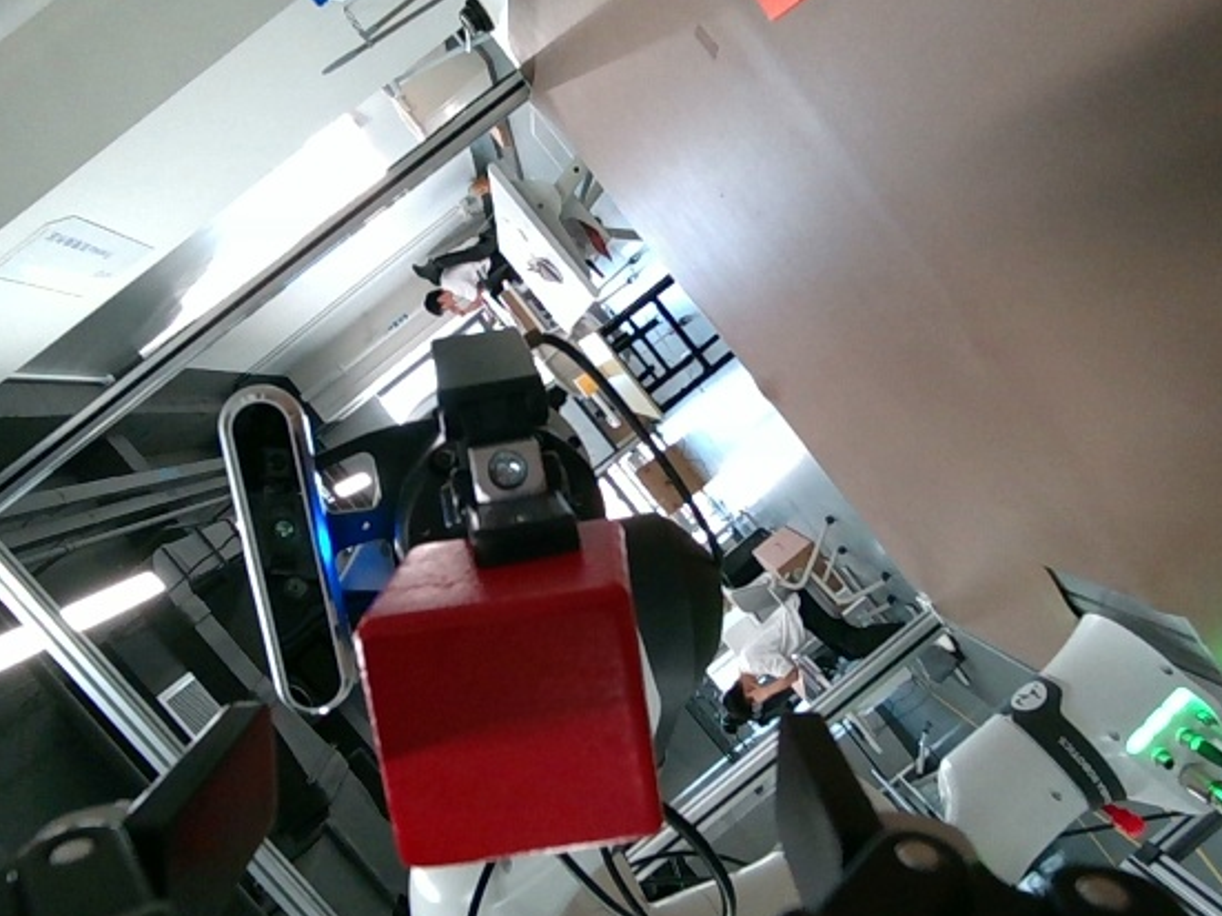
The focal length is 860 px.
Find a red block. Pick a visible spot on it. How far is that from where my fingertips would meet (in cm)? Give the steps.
Where the fingertips would meet: at (534, 730), depth ≈ 16.4 cm
Red block: at (504, 675), depth ≈ 18.2 cm
Ahead = object depth − fingertip depth = 18.2 − 16.4 = 1.8 cm
Right of the fingertips ≈ -0.8 cm
Down from the fingertips ≈ -0.5 cm
Total distance = √(ahead² + right² + down²) = √(1.8² + (-0.8)² + (-0.5)²) = 2.0 cm
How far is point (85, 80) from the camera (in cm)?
224.3
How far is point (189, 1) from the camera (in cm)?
225.6
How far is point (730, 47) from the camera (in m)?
0.705
